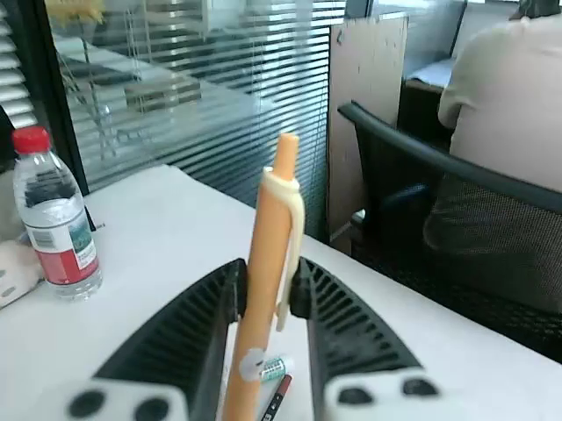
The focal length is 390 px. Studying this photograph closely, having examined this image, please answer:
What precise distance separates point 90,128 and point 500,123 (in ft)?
2.326

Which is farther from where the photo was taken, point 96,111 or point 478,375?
point 96,111

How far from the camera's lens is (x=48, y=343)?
1.403 feet

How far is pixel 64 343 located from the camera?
1.409ft

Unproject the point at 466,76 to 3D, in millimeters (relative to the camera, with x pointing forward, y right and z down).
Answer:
(720, 319, -243)

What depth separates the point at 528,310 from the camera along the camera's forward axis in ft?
1.994

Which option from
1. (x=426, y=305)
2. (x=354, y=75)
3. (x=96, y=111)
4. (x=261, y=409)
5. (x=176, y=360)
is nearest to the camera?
(x=176, y=360)

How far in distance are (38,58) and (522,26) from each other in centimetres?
73.9

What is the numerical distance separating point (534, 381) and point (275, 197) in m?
0.461

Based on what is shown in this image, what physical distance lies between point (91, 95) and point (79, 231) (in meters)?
0.355

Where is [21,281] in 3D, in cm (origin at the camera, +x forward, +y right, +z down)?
(47.0, -31.8, 8.4)

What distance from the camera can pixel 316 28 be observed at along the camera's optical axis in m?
1.103

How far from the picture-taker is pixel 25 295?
0.475m

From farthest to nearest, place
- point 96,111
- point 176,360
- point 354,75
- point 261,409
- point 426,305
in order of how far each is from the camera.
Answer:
point 354,75, point 96,111, point 426,305, point 261,409, point 176,360

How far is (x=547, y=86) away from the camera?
60.6 cm

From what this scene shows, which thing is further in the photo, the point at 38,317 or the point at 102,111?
the point at 102,111

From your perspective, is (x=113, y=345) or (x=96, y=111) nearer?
(x=113, y=345)

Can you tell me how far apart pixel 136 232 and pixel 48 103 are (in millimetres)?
235

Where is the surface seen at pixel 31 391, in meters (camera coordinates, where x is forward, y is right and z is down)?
(0.384, -0.252, 0.176)

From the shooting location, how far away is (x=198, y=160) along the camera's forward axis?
3.108ft

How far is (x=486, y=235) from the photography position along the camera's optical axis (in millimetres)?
606

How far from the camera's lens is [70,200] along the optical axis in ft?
1.391

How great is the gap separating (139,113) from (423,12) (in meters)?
1.030
